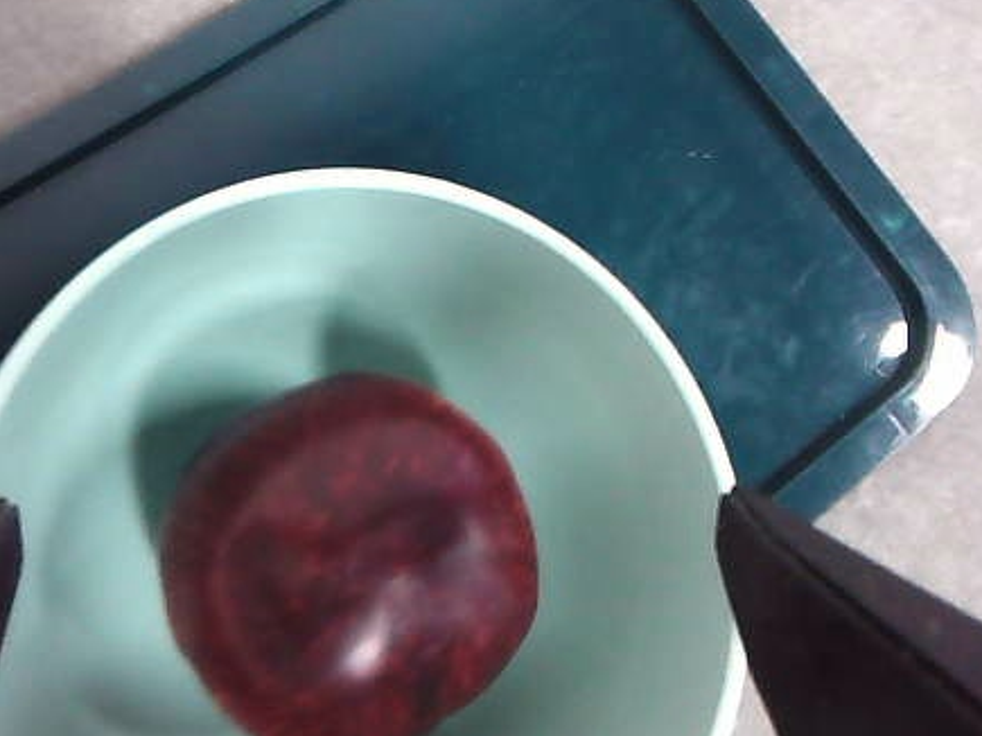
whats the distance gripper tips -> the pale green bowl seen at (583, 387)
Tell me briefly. Roughly 6.8 centimetres.
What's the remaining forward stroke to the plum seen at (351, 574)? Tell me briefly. I'd say 2.1 centimetres.
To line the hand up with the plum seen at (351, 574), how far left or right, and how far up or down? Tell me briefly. It needs 0.4 centimetres left and 2.4 centimetres down.
